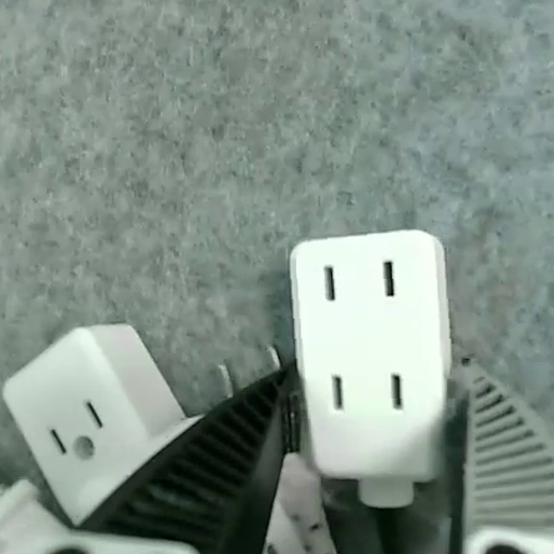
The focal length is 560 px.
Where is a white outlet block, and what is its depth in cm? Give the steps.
Pixel: (371, 335)
Edges: (366, 235), (381, 480)
Span in the image = sqrt((381 - 366)**2 + (480 - 235)**2) = 245 px
True span ~ 4.6 cm
Depth = focal length * true span / span in the image = 560 * 4.6 / 245 = 10.5 cm
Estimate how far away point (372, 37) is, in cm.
11.7
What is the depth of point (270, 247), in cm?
12.3
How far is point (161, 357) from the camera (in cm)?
12.9
